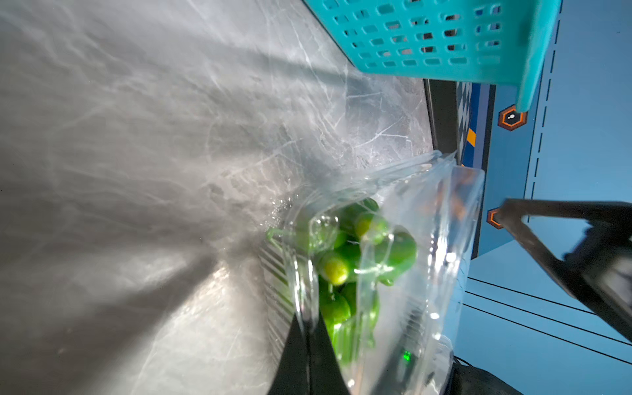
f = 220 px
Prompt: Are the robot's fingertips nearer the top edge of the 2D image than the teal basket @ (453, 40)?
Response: No

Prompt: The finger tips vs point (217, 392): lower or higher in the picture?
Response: Higher

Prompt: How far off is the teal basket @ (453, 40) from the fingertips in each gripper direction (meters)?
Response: Right: 0.071m / up: 0.102m / forward: 0.068m

